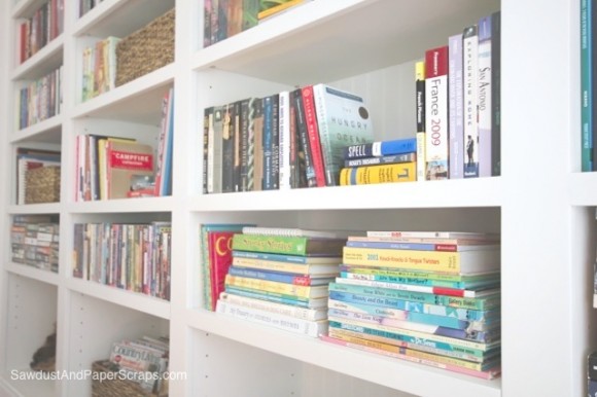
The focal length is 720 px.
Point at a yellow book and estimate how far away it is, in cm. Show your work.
Position in the image: (423, 259)
Edges: (343, 257), (499, 261)
Span in the image = √((499 − 343)² + (261 − 257)²) = 156 px
Real span ≈ 23.8 cm
Distance from the camera = focal length × real span ÷ span in the image = 720 × 23.8 ÷ 156 = 109.8 cm
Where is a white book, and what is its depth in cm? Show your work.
Position in the image: (485, 98)
Edges: (485, 17), (485, 176)
Span in the image = 176 − 17 = 159 px
Real span ≈ 22.4 cm
Distance from the camera = focal length × real span ÷ span in the image = 720 × 22.4 ÷ 159 = 101.4 cm
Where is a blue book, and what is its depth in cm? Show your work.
Position in the image: (278, 277)
Edges: (229, 271), (332, 280)
Span in the image = √((332 − 229)² + (280 − 271)²) = 103 px
Real span ≈ 19.0 cm
Distance from the camera = focal length × real span ÷ span in the image = 720 × 19.0 ÷ 103 = 132.8 cm
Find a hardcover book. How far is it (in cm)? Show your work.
Position in the image: (436, 113)
Edges: (435, 179), (437, 47)
Span in the image = √((437 − 435)² + (179 − 47)²) = 132 px
Real span ≈ 19.7 cm
Distance from the camera = focal length × real span ÷ span in the image = 720 × 19.7 ÷ 132 = 107.5 cm
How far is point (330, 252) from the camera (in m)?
1.311
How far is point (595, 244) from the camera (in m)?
0.945
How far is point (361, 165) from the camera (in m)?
1.186
